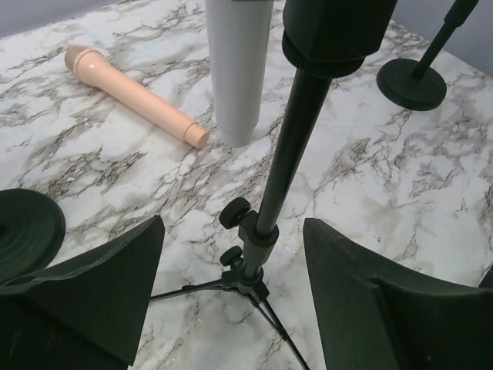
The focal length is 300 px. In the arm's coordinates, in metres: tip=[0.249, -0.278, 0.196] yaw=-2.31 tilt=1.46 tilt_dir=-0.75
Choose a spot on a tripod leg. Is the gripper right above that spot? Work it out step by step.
Tripod leg: at (212, 285)
Where the gripper would land: (227, 306)
Offset right in the image ≈ -0.014 m
Offset up in the image ≈ 0.013 m
Image right, in the arm's axes = (cos(yaw), sin(yaw)) = (cos(-2.31), sin(-2.31)) = (-0.674, -0.739)
Image up, in the arm's axes = (-sin(yaw), cos(yaw)) = (0.739, -0.674)
Move = offset right × image right + offset up × image up = -0.014 × (-0.674, -0.739) + 0.013 × (0.739, -0.674) = (0.019, 0.002) m
Goal = tip + move = (0.249, -0.278) + (0.019, 0.002) = (0.268, -0.276) m
Length of the move = √(0.019² + 0.002²) = 0.019 m
Lined up (within 0.02 m)? 0.019 < 0.02, so yes
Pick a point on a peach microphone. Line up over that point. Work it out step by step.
Peach microphone: at (85, 61)
Where the gripper would land: (227, 306)
Offset right in the image ≈ -0.201 m
Offset up in the image ≈ 0.295 m
Image right, in the arm's axes = (cos(yaw), sin(yaw)) = (cos(-2.31), sin(-2.31)) = (-0.674, -0.739)
Image up, in the arm's axes = (-sin(yaw), cos(yaw)) = (0.739, -0.674)
Move = offset right × image right + offset up × image up = -0.201 × (-0.674, -0.739) + 0.295 × (0.739, -0.674) = (0.353, -0.050) m
Goal = tip + move = (0.249, -0.278) + (0.353, -0.050) = (0.602, -0.328) m
Length of the move = √(0.353² + (-0.050)²) = 0.357 m
Lined up already (within 0.02 m)? 0.357 ≥ 0.02, so no
